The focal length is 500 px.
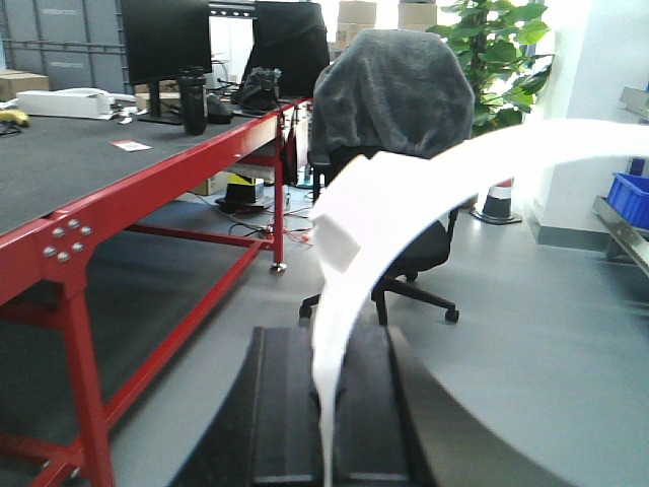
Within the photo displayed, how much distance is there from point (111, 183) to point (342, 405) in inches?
40.12

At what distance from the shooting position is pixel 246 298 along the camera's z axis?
230.1cm

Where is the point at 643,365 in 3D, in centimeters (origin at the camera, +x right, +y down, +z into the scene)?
(111.4, 47.8, 174.4)

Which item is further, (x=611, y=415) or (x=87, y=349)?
(x=611, y=415)

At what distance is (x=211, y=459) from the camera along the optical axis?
0.072 m

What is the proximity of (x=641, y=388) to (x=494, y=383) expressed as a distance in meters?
0.463

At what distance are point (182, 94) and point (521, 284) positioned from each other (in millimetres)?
1913

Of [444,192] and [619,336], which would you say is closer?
[444,192]

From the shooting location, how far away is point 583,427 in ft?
5.371

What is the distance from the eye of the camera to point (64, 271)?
921mm

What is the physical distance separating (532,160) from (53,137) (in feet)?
4.877

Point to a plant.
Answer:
(497, 52)

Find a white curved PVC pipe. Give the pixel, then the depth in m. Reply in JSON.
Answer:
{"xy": [426, 187], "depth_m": 0.091}

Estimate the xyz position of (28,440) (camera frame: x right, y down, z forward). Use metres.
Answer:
(-0.805, 0.586, 1.384)

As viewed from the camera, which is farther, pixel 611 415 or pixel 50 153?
pixel 611 415

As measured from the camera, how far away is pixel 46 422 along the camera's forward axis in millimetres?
1513

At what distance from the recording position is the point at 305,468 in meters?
0.073

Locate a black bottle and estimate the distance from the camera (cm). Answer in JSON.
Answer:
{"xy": [194, 101], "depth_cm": 160.1}

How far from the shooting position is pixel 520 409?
1700 mm

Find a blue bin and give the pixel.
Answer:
(631, 194)

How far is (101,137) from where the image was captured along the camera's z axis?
1376mm
